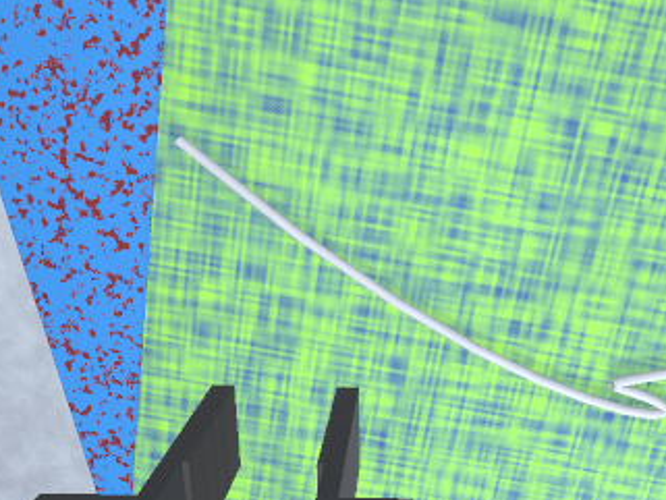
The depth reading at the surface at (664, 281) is 0.356 meters.
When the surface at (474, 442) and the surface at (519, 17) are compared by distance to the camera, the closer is the surface at (519, 17).
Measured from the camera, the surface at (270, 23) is 0.362 meters away.
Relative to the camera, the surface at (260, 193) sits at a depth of 0.383 meters.
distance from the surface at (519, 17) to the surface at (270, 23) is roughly 0.133 meters
